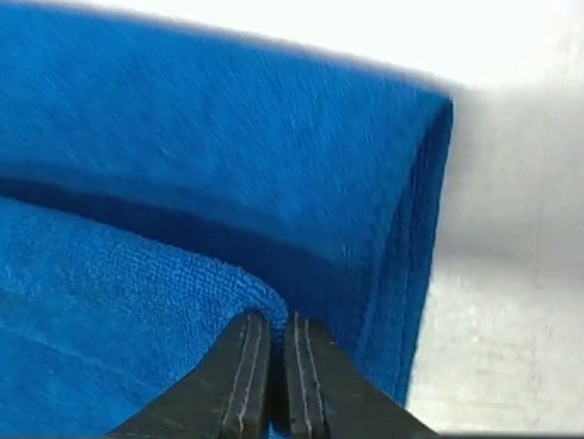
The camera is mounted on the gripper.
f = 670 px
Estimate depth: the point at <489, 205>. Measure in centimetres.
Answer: Somewhere near 16.4 centimetres.
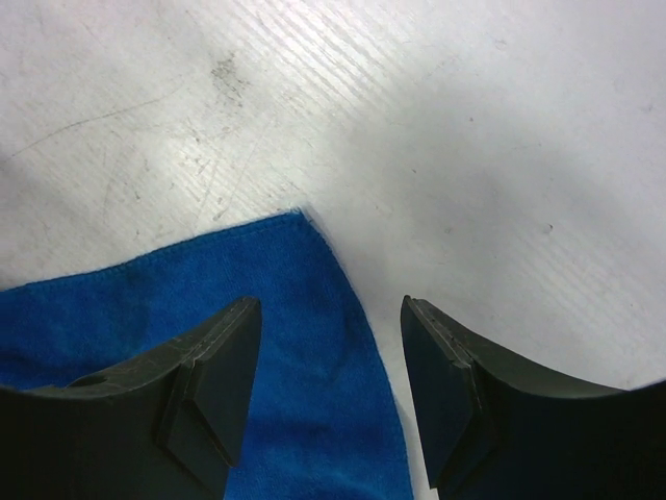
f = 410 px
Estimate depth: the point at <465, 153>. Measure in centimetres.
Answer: Somewhere near 16.0 centimetres.
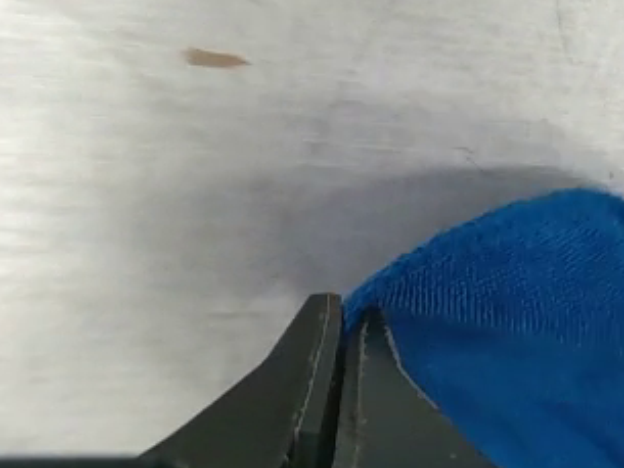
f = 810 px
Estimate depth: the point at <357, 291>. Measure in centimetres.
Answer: Somewhere near 18.6 centimetres.
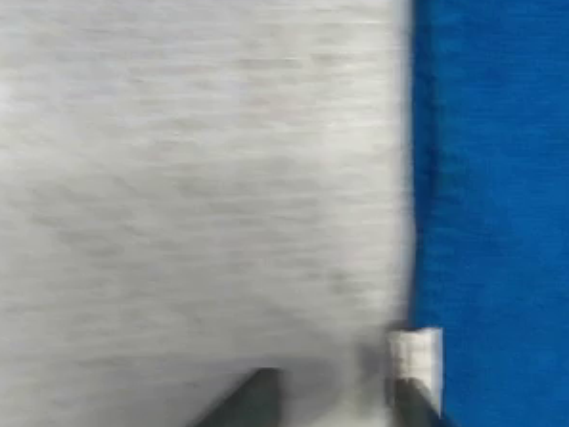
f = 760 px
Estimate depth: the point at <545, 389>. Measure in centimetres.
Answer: Somewhere near 17.2 centimetres.
